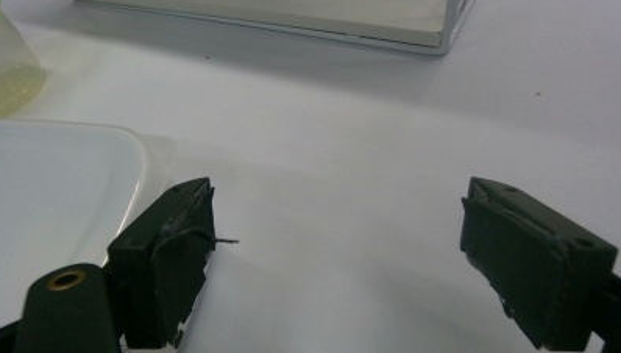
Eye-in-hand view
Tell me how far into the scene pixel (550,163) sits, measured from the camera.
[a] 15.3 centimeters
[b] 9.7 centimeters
[a] 15.3 centimeters
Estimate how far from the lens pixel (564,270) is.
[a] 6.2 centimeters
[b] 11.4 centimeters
[a] 6.2 centimeters
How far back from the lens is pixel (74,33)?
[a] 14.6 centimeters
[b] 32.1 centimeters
[b] 32.1 centimeters
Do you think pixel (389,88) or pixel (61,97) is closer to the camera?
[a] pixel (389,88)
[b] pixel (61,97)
[a] pixel (389,88)
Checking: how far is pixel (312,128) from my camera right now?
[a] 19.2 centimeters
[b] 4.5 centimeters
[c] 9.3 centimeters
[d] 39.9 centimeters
[a] 19.2 centimeters
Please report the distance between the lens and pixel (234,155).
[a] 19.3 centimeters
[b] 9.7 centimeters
[a] 19.3 centimeters
